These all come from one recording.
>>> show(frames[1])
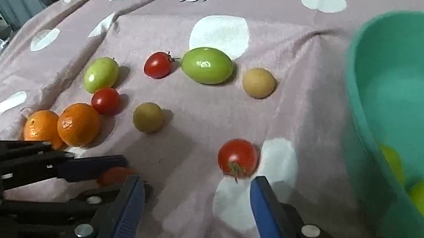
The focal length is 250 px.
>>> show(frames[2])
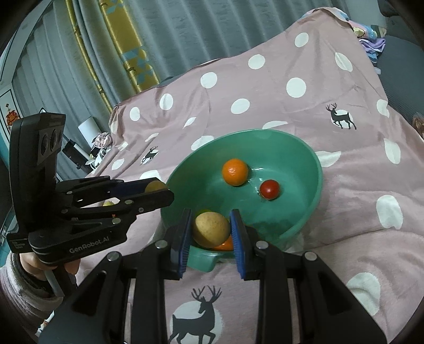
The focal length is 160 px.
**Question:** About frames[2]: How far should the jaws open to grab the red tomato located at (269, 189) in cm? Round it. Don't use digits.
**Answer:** three centimetres

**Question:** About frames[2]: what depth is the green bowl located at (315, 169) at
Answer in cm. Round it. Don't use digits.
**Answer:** sixteen centimetres

